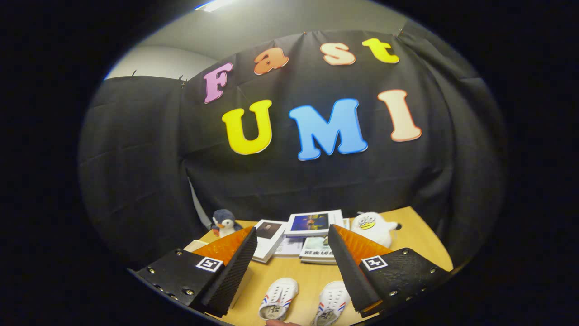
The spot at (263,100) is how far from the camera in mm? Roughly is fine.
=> 740 mm
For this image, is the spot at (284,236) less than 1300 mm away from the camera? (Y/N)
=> Y
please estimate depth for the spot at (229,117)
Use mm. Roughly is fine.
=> 813 mm
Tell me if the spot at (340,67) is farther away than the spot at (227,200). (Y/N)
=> N
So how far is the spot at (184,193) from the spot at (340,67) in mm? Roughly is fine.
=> 1442 mm
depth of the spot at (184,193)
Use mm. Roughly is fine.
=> 923 mm
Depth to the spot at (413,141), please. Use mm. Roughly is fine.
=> 566 mm
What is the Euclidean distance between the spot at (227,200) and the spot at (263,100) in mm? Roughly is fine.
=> 781 mm
